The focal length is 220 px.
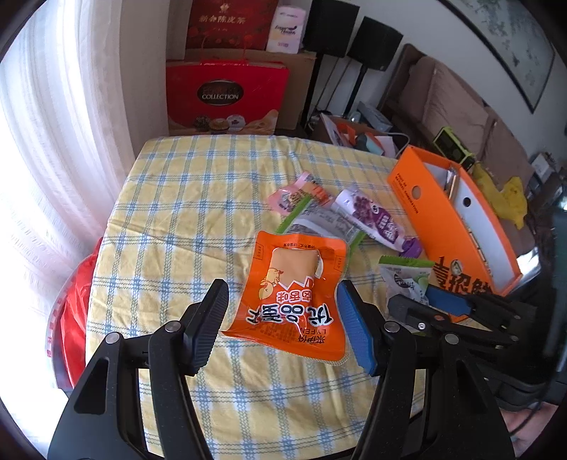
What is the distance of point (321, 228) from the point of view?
0.673ft

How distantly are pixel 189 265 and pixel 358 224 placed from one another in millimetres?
172

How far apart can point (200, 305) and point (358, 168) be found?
1.021 ft

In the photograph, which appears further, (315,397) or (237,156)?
(237,156)

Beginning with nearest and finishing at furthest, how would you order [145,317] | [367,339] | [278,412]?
[367,339] < [278,412] < [145,317]

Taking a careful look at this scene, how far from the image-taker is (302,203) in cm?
23.1

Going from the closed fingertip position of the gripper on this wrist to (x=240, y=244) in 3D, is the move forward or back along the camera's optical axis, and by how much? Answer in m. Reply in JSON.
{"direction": "forward", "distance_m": 0.074}

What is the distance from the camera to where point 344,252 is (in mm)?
132

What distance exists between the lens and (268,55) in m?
0.452

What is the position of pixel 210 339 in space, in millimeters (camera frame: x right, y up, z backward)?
(-30, -47, -80)

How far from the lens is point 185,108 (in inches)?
18.06

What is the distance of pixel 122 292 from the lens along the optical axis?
0.152 meters

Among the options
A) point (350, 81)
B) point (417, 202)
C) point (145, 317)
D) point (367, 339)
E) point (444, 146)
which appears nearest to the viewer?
point (367, 339)

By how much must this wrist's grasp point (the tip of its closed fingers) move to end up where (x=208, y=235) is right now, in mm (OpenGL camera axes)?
(-70, 28, -74)

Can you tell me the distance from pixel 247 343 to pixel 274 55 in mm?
636

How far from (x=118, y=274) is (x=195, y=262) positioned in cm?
8.0

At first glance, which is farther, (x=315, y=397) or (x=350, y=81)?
(x=350, y=81)

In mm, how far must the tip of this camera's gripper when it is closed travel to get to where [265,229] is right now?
96

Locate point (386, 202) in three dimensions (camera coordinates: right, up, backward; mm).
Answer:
(152, 38, -291)

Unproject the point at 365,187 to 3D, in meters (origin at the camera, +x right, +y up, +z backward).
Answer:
(0.121, 0.059, -0.299)

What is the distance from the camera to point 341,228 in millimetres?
209

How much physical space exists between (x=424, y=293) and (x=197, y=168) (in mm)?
281

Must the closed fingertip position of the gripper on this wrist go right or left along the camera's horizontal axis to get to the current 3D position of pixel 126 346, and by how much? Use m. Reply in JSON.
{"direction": "left", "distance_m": 0.060}

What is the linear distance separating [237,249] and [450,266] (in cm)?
24.6

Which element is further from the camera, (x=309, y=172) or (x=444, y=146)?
(x=444, y=146)

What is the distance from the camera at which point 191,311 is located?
0.278 ft

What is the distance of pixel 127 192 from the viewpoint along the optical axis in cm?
21.4
